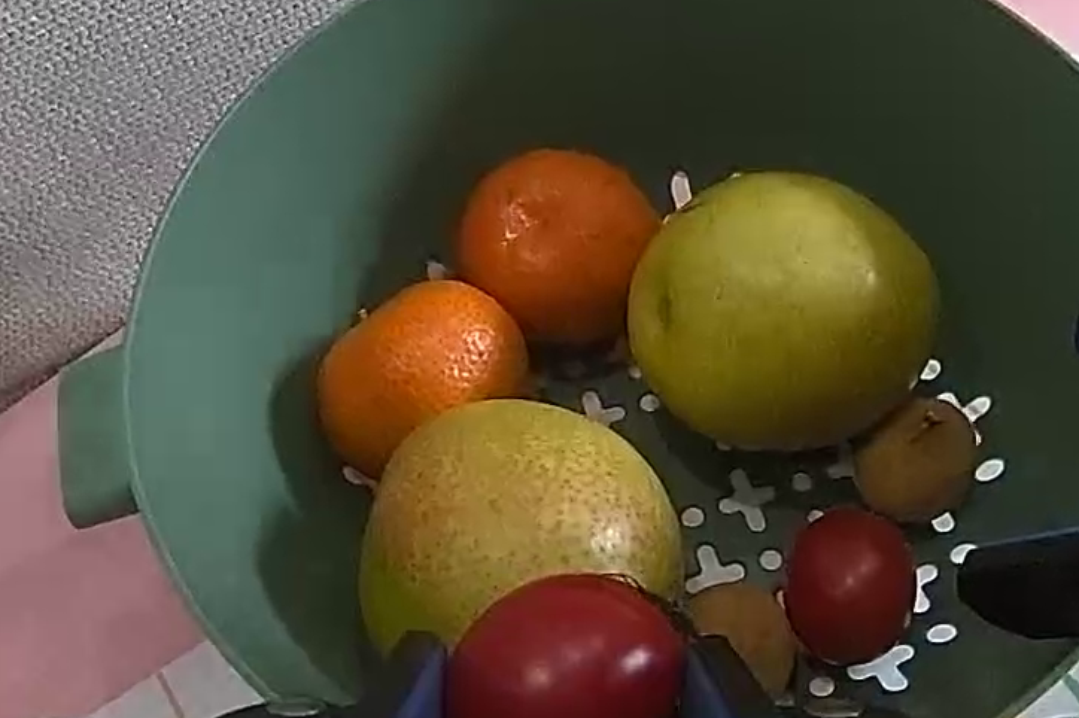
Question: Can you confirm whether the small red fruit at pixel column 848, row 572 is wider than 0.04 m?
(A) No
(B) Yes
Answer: (A)

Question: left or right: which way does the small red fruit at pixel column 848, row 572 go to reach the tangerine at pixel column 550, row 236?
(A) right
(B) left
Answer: (B)

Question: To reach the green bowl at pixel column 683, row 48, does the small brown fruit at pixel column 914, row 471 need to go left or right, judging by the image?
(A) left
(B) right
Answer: (A)

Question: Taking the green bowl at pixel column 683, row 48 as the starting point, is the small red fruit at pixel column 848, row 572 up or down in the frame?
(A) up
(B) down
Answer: (B)

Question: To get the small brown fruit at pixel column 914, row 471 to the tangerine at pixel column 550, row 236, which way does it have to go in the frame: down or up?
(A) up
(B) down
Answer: (A)

